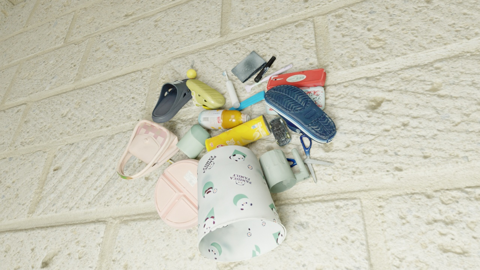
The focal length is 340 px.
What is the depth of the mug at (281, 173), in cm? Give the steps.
Edges: (264, 175), (302, 160)
True size parallel to the image plane: about 12.1 cm
Apparent size = sqrt((302 - 264)^2 + (175 - 160)^2) = 41 px
Distance = focal length * true size / apparent size = 340 * 12.1 / 41 = 100.3 cm
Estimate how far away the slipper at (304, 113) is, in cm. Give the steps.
Edges: (273, 87), (328, 142)
True size parallel to the image plane: about 24.2 cm
Apparent size = sqrt((328 - 273)^2 + (142 - 87)^2) = 78 px
Distance = focal length * true size / apparent size = 340 * 24.2 / 78 = 105.5 cm
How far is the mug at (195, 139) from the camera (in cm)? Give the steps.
Edges: (205, 129), (184, 153)
True size parallel to the image plane: about 11.2 cm
Apparent size = sqrt((205 - 184)^2 + (153 - 129)^2) = 32 px
Distance = focal length * true size / apparent size = 340 * 11.2 / 32 = 119.0 cm
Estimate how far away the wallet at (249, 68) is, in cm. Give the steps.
Edges: (237, 77), (260, 56)
True size parallel to the image plane: about 12.0 cm
Apparent size = sqrt((260 - 237)^2 + (77 - 56)^2) = 31 px
Distance = focal length * true size / apparent size = 340 * 12.0 / 31 = 131.6 cm
